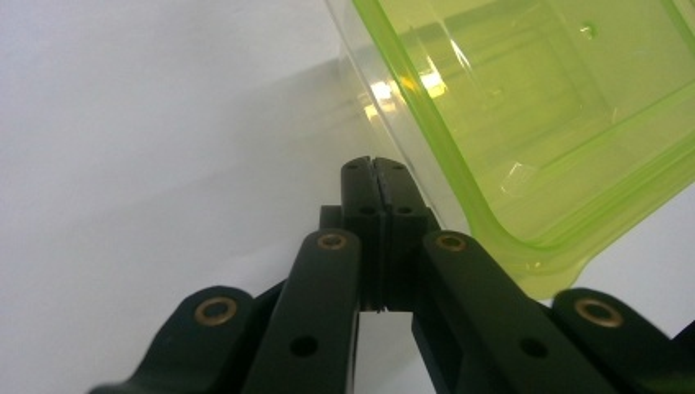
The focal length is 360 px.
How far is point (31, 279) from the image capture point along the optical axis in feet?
0.402

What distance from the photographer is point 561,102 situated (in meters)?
0.199

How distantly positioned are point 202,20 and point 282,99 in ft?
0.162

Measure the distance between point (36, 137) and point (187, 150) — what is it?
53 mm

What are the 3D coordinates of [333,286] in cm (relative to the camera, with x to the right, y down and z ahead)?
(-0.3, 1.6, 6.5)

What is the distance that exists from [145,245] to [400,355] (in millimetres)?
110

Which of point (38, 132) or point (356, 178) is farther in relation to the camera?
point (38, 132)

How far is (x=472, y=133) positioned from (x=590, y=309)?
0.131m

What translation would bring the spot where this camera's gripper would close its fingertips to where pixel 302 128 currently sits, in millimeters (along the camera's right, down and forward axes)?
(-25, -26, 51)

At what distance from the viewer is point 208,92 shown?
151 millimetres

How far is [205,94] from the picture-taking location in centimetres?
15.1

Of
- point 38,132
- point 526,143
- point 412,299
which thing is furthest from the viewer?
point 526,143

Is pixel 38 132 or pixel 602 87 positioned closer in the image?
pixel 38 132

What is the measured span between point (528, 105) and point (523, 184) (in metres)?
0.045

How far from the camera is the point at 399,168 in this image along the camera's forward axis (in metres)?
0.115

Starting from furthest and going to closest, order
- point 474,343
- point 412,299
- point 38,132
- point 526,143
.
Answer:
point 526,143
point 38,132
point 412,299
point 474,343

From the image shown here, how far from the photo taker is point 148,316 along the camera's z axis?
0.130 meters

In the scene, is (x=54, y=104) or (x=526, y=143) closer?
(x=54, y=104)

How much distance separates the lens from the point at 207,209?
0.465 feet

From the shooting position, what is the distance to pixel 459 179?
0.353 feet

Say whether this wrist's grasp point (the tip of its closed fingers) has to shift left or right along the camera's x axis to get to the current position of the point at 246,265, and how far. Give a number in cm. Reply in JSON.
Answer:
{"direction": "left", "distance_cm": 4.5}

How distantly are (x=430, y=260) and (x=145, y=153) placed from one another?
4.79 inches

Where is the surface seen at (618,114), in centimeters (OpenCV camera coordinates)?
(16.0, -4.9, 20.9)

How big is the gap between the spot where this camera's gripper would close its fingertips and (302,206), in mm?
51

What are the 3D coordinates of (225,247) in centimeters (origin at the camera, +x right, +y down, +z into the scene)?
(-4.8, 2.0, 14.1)

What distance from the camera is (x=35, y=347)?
0.119 metres

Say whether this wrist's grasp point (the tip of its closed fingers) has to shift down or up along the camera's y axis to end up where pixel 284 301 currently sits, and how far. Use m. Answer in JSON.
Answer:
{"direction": "down", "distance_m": 0.022}
